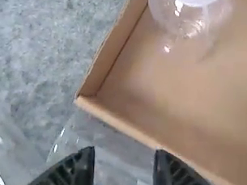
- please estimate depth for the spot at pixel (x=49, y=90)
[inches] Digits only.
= 10.8
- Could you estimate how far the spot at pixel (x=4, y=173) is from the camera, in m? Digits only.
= 0.267
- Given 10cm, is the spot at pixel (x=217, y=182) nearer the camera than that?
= No
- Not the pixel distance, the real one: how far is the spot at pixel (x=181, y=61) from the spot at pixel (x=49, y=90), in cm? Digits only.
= 10.1
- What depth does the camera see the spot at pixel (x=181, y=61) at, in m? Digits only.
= 0.269
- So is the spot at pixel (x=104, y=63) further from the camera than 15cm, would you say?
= Yes
